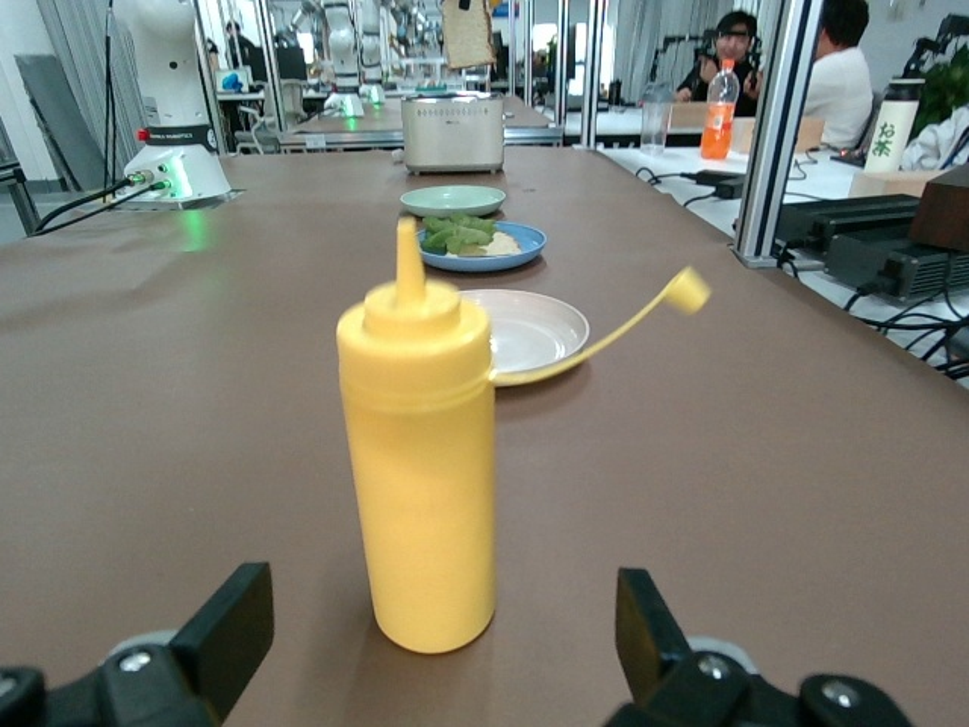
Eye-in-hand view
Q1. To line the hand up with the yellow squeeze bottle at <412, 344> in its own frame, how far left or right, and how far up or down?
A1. Move the gripper 1.6 cm to the left and 6.2 cm up.

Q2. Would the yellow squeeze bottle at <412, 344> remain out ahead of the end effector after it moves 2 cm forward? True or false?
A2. true

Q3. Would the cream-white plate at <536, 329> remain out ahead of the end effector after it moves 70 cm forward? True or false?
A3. false

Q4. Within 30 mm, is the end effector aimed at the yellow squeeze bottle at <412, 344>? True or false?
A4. false

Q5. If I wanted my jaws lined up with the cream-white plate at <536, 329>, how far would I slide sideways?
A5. Close to 6.4 cm to the right.

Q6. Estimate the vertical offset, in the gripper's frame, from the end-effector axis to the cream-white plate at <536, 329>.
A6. The TCP, moving up or down in the gripper's frame to center on the cream-white plate at <536, 329>, needs to go 4.6 cm up.

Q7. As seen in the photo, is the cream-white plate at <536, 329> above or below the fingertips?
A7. The cream-white plate at <536, 329> appears above the fingertips in the photo.

